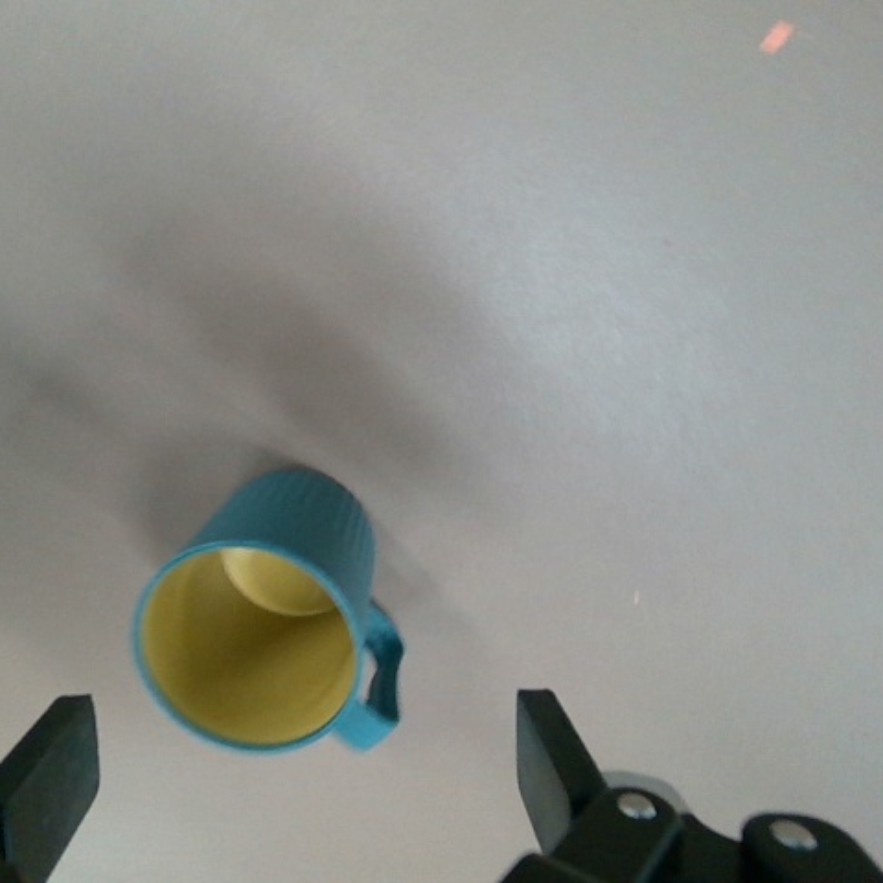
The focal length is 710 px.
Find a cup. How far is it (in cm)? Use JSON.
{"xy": [263, 619], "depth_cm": 32.8}
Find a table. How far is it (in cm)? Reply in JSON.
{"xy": [644, 330], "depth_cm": 28.8}
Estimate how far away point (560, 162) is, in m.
0.28
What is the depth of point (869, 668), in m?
0.31
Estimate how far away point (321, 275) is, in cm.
29.8
